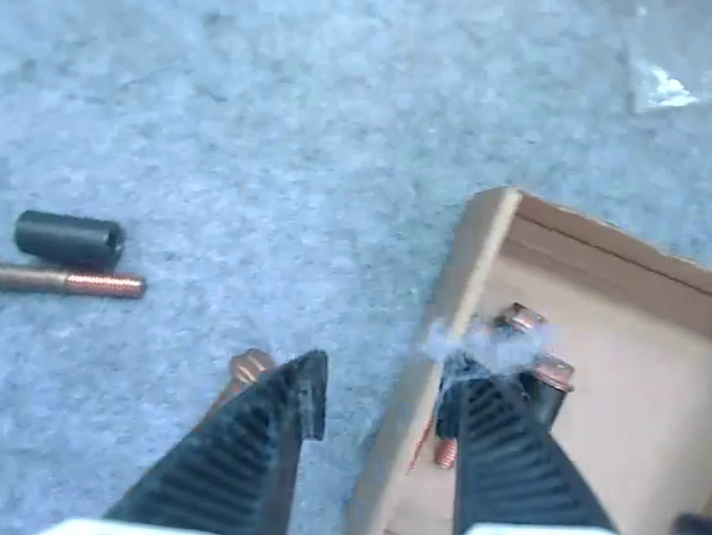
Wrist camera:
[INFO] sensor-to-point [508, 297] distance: 228 mm
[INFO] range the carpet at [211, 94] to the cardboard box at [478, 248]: 124 mm
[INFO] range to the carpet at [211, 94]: 222 mm
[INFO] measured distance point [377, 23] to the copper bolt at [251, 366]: 146 mm
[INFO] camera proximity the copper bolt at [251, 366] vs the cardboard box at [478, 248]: The cardboard box
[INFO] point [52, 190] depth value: 224 mm
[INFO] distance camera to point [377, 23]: 221 mm
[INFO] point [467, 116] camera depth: 224 mm
